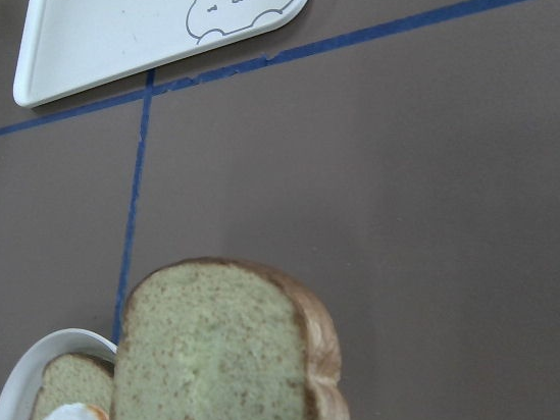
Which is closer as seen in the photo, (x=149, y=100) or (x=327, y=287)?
(x=327, y=287)

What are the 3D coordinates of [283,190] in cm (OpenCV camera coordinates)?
(0.2, -1.4, 33.8)

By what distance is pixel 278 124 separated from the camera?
352 millimetres

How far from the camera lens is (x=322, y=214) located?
31.7 cm

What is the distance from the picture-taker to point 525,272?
0.25 meters

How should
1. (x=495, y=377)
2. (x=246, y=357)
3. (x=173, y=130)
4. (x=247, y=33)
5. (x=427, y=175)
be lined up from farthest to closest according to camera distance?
(x=173, y=130)
(x=247, y=33)
(x=427, y=175)
(x=495, y=377)
(x=246, y=357)

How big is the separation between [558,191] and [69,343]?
1.177 ft

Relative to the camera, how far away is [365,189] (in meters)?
0.31

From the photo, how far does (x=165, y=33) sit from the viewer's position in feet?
1.43

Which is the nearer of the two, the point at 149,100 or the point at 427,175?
the point at 427,175

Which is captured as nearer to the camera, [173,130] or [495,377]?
[495,377]

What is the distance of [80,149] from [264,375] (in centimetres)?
39.8

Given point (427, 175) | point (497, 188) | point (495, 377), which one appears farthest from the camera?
point (427, 175)

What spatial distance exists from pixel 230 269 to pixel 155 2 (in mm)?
385

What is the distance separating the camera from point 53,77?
52.2 centimetres

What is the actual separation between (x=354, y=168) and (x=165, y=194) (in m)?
0.17

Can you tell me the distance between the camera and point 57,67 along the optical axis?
1.713 feet

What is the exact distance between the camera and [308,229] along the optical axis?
1.050 feet

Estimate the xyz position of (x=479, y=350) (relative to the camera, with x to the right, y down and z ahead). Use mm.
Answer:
(106, 75, 252)

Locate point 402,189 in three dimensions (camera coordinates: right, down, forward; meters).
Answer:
(0.076, -0.013, 0.294)

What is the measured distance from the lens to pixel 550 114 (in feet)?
0.86

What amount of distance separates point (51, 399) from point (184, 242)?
160 mm

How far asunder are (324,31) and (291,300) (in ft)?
0.85
